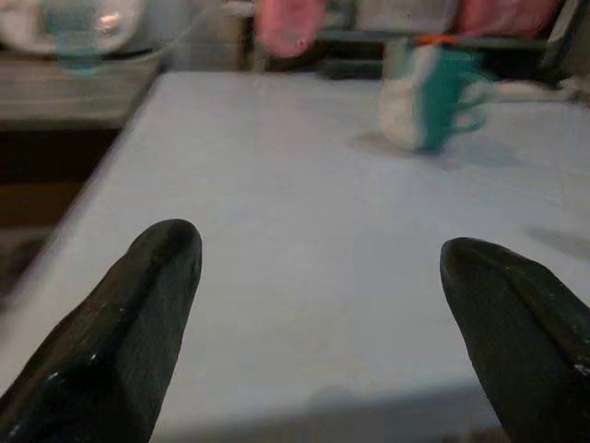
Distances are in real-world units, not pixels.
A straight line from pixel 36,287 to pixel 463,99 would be 343mm long.
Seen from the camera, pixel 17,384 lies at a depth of 55mm.
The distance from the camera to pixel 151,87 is 667mm.
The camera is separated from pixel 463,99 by 326mm.
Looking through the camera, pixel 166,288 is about 75mm away.
